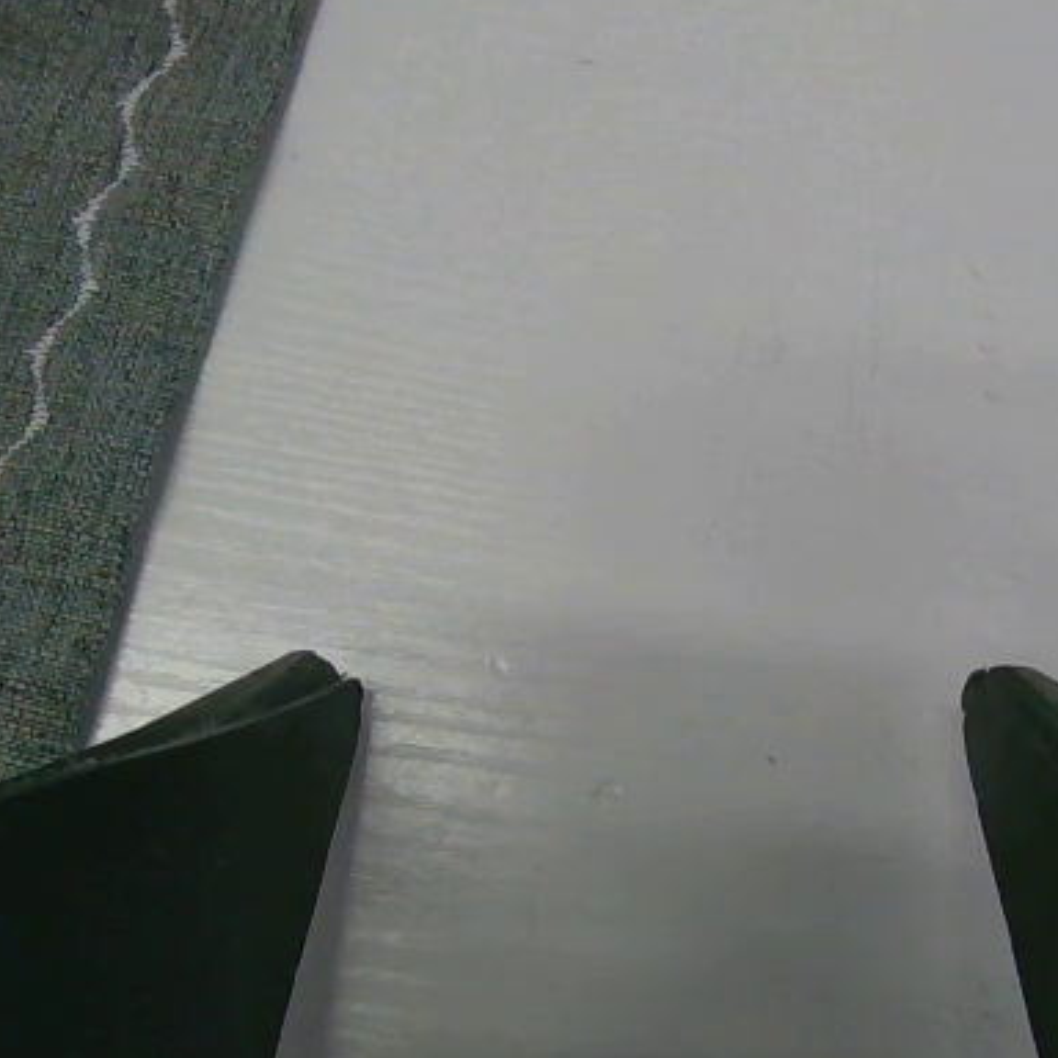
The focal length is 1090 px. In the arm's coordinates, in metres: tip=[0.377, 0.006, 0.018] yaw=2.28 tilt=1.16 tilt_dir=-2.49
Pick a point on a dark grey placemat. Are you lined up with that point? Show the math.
Dark grey placemat: pixel (34, 141)
Where the gripper would land if lowered straight down: (647, 699)
Error right in the picture ~ -0.099 m
Error up in the picture ~ 0.085 m
Picture right, in the arm's axes = (cos(yaw), sin(yaw)) = (cos(2.28), sin(2.28)) = (-0.651, 0.759)
Picture up, in the arm's axes = (-sin(yaw), cos(yaw)) = (-0.759, -0.651)
Move = error right * picture right + error up * picture up = -0.099 * (-0.651, 0.759) + 0.085 * (-0.759, -0.651) = (0.000, -0.130) m
Goal = tip + move = (0.377, 0.006) + (0.000, -0.130) = (0.377, -0.124) m
Length of the move = sqrt(0.000**2 + (-0.130)**2) = 0.130 m
Lined up (within 0.02 m)? 0.130 >= 0.02, so no
